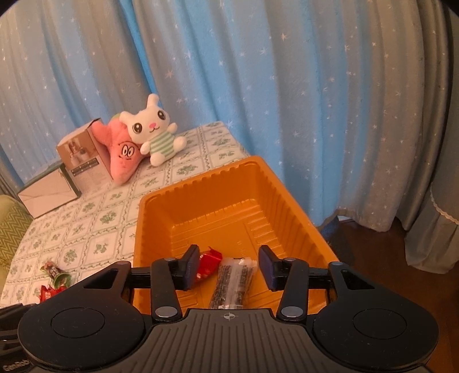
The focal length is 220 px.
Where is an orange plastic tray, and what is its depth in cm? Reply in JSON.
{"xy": [236, 207], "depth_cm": 36.5}
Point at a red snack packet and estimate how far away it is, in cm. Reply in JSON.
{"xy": [211, 258], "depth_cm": 26.2}
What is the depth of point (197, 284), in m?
0.266
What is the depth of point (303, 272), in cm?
8.2
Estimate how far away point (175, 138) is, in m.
0.561
